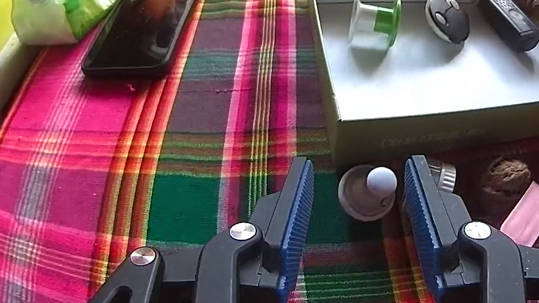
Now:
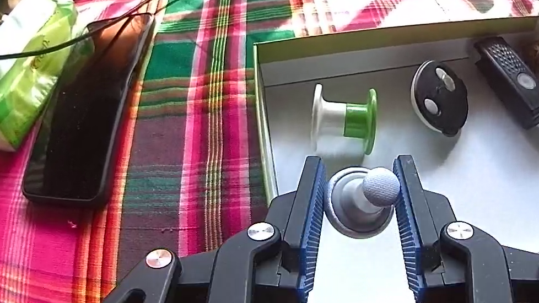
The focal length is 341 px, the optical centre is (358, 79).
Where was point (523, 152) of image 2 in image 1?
[514, 67]
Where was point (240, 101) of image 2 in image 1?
[290, 11]
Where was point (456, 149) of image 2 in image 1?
[460, 55]
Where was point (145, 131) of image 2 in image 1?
[207, 28]
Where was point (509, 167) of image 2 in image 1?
[502, 74]
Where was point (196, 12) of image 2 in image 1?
out of view
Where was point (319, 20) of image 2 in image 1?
out of view
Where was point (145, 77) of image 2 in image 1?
out of view
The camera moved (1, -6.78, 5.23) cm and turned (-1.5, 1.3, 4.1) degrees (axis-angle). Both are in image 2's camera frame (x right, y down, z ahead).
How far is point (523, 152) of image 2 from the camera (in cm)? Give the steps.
In image 1: (514, 67)
Lens distortion: too large to triangulate
Depth ≈ 18.6 cm
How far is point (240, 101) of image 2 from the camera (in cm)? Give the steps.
In image 1: (290, 11)
Lens distortion: small
Without the rotation = (290, 11) rotated by (1.5, -1.3, -4.1) degrees = (276, 7)
Shift in y = 7 − 101 = -94 px
Pixels from centre = 7 − 79 = -72 px
Depth = (focal length × move down − pixels from centre × move ahead) / shift = (341 × (-6.78) − (-72) × 5.23) / (-94) = (-2311.98 − (-376.56)) / (-94) = -1935.42 / (-94) = 20.6 cm
